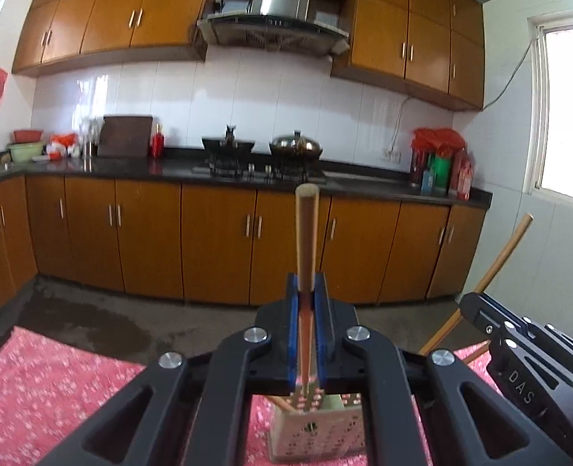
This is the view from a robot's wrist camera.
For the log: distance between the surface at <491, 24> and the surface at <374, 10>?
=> 1.05 m
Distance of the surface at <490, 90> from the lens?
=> 1.39 m
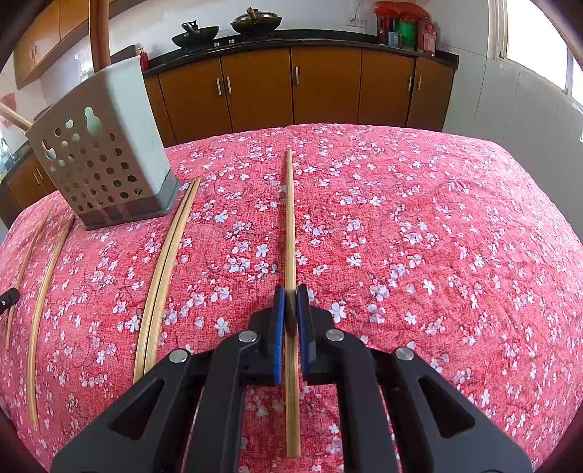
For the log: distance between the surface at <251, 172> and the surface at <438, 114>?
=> 1.73 m
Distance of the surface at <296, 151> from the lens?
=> 0.24 m
